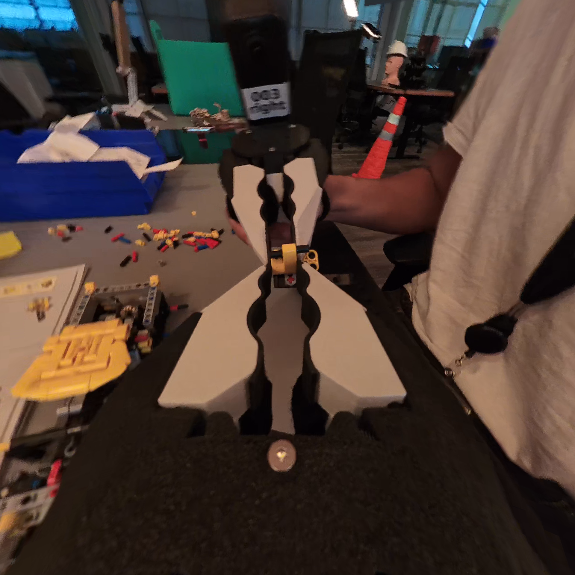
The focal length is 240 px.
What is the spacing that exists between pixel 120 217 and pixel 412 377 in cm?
54.7

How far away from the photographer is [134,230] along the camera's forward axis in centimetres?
42.6

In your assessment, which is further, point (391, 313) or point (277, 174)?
point (391, 313)

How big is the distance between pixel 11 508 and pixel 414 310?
1.369ft

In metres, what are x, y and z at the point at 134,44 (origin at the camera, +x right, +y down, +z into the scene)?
(-1.960, -3.126, 3.099)

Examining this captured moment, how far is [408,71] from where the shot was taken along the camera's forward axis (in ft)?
8.590

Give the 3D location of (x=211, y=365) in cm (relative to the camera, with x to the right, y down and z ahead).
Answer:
(-2.3, 2.4, 7.3)

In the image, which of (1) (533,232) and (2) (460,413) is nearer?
(2) (460,413)

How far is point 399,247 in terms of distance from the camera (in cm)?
46.1

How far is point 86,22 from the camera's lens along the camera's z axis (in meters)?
4.519

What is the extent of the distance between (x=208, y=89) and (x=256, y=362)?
4.723 feet

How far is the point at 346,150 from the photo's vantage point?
11.011ft

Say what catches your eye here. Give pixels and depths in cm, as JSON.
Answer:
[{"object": "blue bin", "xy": [78, 180], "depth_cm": 39.8}, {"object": "orange cone", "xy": [382, 143], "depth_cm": 197.2}]

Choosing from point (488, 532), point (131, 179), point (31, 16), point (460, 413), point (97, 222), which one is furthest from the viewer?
point (31, 16)

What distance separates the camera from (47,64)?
13.842 feet

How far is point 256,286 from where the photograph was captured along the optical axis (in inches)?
4.33

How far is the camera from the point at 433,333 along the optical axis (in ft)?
0.990

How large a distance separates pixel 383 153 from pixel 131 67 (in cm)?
177.7
